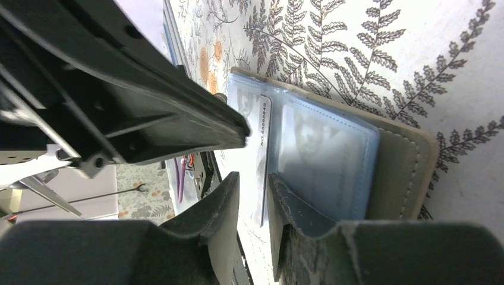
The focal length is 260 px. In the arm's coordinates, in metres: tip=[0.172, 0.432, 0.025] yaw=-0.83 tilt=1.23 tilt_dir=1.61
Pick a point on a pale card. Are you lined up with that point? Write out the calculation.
Pale card: pixel (264, 133)
Where the gripper would land if lowered straight down: (279, 172)
Gap right in the picture ≈ -0.005 m
Gap up in the picture ≈ 0.025 m
Picture right, in the arm's axes = (cos(yaw), sin(yaw)) = (cos(-0.83), sin(-0.83)) = (0.675, -0.738)
Picture up, in the arm's axes = (-sin(yaw), cos(yaw)) = (0.738, 0.675)
Move = gap right * picture right + gap up * picture up = -0.005 * (0.675, -0.738) + 0.025 * (0.738, 0.675) = (0.015, 0.021) m
Target = tip + move = (0.172, 0.432) + (0.015, 0.021) = (0.187, 0.453) m
Distance to move = sqrt(0.015^2 + 0.021^2) = 0.026 m
Lined up (within 0.02 m)? 0.026 >= 0.02, so no
